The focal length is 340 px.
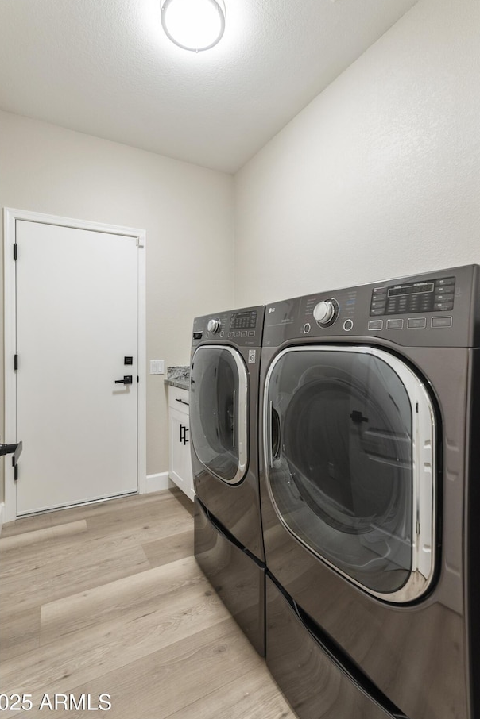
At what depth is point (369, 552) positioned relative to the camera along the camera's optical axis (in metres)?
0.81

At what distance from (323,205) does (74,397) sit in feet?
7.03

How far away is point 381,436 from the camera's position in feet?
2.54

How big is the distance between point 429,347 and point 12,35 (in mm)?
2460

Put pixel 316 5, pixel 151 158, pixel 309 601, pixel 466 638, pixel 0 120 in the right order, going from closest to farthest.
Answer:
pixel 466 638
pixel 309 601
pixel 316 5
pixel 0 120
pixel 151 158

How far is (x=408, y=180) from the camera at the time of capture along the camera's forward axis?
62.8 inches

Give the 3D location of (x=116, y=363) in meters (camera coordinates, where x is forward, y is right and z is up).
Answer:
(2.65, -0.95, -0.03)

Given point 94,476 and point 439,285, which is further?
point 94,476

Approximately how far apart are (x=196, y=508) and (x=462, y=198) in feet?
6.23

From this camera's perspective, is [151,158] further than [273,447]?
Yes

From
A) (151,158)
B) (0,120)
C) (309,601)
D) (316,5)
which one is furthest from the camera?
(151,158)

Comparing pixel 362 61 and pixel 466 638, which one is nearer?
pixel 466 638

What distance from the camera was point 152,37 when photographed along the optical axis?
1709mm

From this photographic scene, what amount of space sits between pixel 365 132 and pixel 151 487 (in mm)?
2795

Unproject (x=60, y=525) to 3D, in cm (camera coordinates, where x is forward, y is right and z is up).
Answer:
(228, -119, -110)

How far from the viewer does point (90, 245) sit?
2.53 meters

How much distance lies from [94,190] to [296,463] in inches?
98.5

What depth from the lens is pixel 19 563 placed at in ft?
6.18

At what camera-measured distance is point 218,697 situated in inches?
46.2

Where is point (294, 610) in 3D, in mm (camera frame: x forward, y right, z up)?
(1108, 173, -803)

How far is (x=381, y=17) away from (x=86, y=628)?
121 inches

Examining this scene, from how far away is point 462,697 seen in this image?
647 mm

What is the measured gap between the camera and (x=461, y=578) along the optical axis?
2.09 ft
